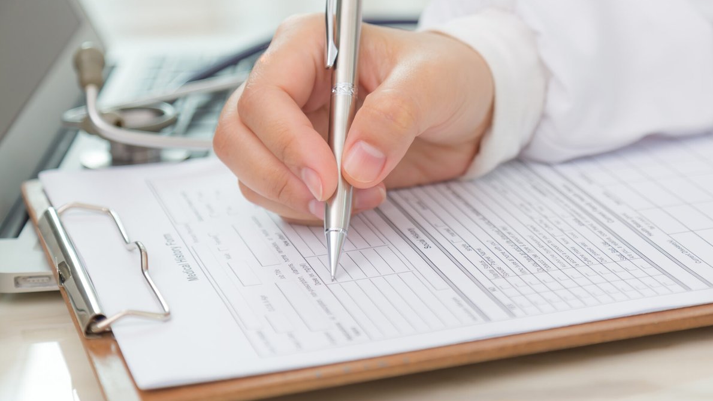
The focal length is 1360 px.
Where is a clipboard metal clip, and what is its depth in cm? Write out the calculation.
Location: (82, 279)
Opposite edges: (46, 209), (127, 317)
Span in pixels = √((127 − 46)² + (317 − 209)²) = 135 px
Real span ≈ 4.8 cm
Depth = focal length × real span ÷ span in pixels = 1360 × 4.8 ÷ 135 = 48.4 cm
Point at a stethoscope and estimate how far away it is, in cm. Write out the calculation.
Location: (156, 108)
Opposite edges: (65, 125), (415, 21)
Span in pixels = √((415 − 65)² + (125 − 21)²) = 365 px
Real span ≈ 16.7 cm
Depth = focal length × real span ÷ span in pixels = 1360 × 16.7 ÷ 365 = 62.2 cm
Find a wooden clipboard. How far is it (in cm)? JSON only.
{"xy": [432, 358], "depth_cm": 44.7}
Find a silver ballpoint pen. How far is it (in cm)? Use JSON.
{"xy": [343, 83], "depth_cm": 53.6}
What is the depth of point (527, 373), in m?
0.460
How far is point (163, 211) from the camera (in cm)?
54.9
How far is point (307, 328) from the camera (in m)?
0.459
